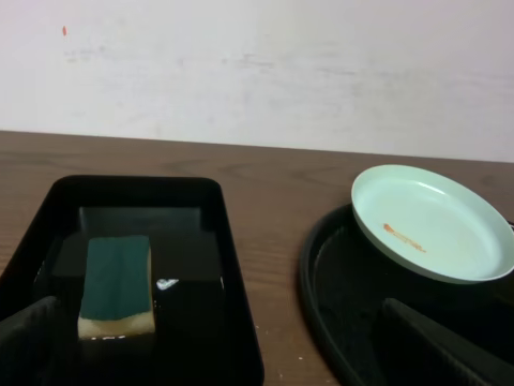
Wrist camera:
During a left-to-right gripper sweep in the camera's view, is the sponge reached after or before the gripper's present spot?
Before

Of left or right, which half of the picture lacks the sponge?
Right

